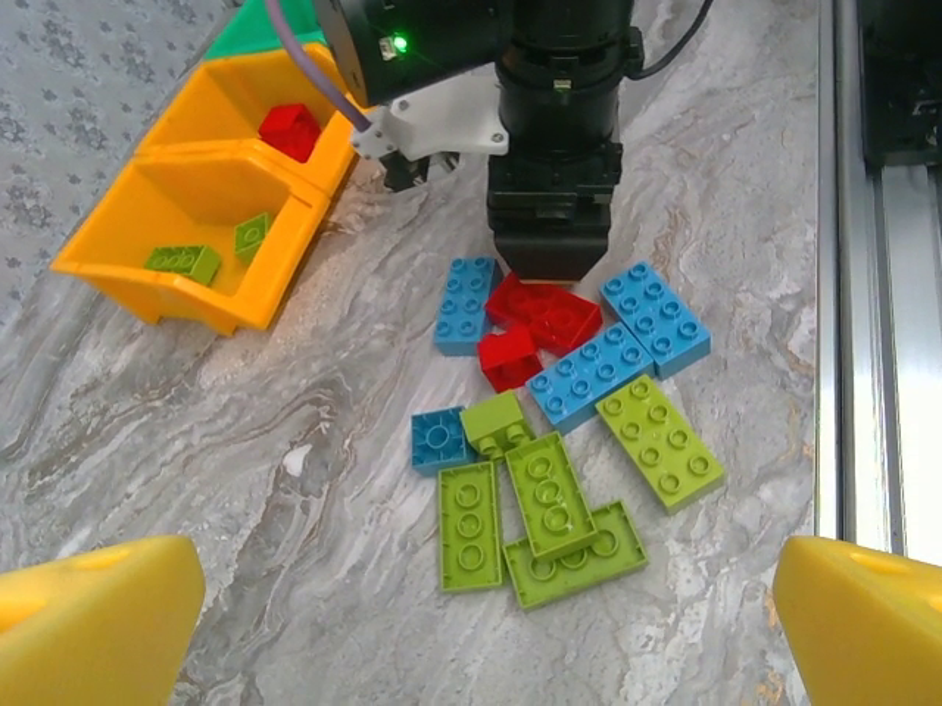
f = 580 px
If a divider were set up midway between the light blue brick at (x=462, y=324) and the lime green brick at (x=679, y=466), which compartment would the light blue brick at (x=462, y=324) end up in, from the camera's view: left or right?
left
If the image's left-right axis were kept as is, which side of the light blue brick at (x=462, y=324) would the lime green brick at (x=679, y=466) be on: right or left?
right
